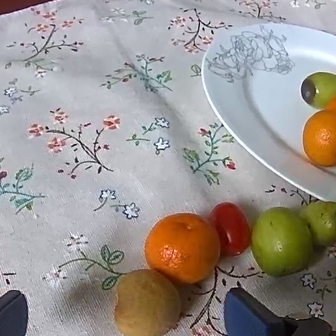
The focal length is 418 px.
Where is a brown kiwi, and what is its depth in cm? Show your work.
Position in the image: (147, 304)
Opposite edges: (114, 305), (181, 305)
Span in pixels = 181 - 114 = 67 px
Physical span ≈ 2.7 cm
Distance = focal length × physical span / span in pixels = 418 × 2.7 / 67 = 16.8 cm
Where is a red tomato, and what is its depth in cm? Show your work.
Position in the image: (231, 228)
Opposite edges: (222, 202), (240, 254)
Span in pixels = √((240 - 222)² + (254 - 202)²) = 55 px
Physical span ≈ 2.7 cm
Distance = focal length × physical span / span in pixels = 418 × 2.7 / 55 = 20.5 cm
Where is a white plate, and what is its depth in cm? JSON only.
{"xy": [255, 101], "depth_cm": 26.7}
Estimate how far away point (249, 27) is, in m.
0.31
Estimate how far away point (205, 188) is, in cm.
22.4
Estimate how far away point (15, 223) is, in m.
0.20
